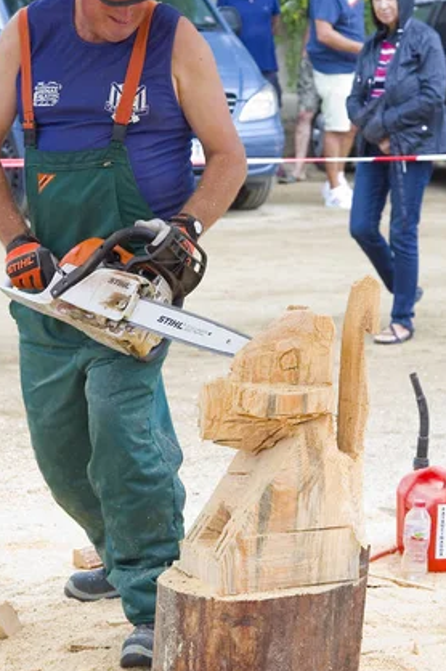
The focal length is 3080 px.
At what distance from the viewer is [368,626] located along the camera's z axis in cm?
889

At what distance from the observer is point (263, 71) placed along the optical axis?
30.8m

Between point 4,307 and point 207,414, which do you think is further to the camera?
point 4,307

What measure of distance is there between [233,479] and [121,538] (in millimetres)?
882

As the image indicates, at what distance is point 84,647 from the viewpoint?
854 centimetres

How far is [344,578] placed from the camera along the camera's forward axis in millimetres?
7336

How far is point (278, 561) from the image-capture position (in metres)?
7.21

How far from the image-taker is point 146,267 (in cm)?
787

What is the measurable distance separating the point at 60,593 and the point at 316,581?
2480mm

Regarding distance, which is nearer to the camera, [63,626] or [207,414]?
[207,414]

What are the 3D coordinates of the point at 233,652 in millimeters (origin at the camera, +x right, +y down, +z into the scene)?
(24, 738, 7174)

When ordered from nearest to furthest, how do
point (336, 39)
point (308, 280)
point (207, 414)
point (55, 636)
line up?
point (207, 414), point (55, 636), point (308, 280), point (336, 39)

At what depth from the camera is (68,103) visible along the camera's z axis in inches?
323

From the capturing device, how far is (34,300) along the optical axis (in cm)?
787

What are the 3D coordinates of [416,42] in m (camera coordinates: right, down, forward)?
(1.04, -1.58, 16.56)

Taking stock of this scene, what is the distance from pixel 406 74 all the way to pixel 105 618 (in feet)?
26.0

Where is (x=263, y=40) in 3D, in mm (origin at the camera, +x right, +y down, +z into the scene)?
(405, -2913, 30420)

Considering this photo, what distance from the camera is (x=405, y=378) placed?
1557 centimetres

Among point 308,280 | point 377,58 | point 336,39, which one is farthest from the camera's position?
point 336,39

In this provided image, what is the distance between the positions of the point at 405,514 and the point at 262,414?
304 centimetres

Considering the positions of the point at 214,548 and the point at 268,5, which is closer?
the point at 214,548

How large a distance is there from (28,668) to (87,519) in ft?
2.62

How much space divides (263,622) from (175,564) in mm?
477
